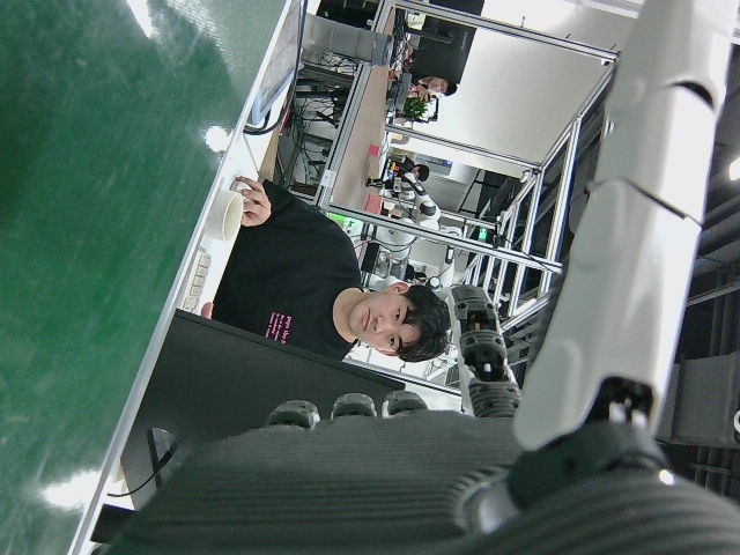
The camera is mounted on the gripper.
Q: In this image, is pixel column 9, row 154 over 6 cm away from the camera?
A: yes
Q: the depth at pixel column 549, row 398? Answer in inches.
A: 3.5 in
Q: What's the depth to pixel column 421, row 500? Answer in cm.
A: 8.2 cm
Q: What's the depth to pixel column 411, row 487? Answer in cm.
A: 8.5 cm
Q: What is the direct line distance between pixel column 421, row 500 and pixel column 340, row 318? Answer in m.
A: 1.309 m
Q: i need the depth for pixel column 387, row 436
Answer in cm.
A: 10.3 cm
